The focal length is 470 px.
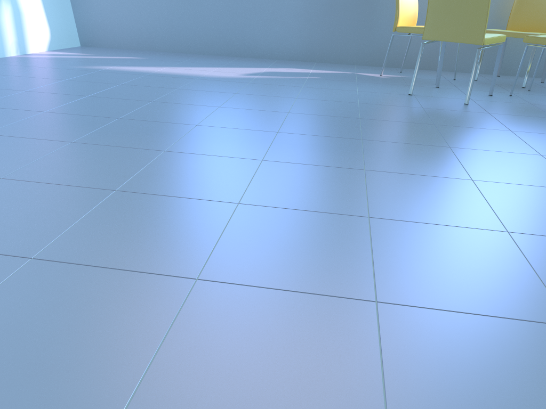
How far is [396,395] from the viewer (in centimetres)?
69

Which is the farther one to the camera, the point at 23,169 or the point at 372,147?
the point at 372,147

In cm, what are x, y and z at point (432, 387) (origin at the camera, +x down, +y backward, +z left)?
(27, -70, -24)

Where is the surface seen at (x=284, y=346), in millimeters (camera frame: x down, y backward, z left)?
(232, -770, -19)

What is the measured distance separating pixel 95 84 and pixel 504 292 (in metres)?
2.54

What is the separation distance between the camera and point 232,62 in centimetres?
400

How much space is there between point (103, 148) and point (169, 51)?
3.06 metres

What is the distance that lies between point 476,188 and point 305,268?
781 millimetres

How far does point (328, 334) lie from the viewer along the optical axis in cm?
81

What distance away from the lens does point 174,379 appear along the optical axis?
694 millimetres

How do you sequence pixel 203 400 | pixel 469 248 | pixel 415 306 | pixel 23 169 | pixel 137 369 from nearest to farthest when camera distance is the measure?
pixel 203 400 → pixel 137 369 → pixel 415 306 → pixel 469 248 → pixel 23 169

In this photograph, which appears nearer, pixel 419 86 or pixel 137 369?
pixel 137 369

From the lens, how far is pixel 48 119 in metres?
2.01

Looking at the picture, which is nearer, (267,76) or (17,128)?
(17,128)

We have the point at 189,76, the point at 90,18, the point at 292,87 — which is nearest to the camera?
the point at 292,87

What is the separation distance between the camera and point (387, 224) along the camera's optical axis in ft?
3.99

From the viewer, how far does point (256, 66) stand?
3828mm

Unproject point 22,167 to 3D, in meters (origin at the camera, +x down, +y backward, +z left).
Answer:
(-0.11, -1.47, 0.78)

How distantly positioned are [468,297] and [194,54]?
3.99m

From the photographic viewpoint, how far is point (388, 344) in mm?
790

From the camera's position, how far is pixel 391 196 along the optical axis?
1.40 m

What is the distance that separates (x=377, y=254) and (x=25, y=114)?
5.64 ft

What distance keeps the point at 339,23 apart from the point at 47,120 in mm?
2899
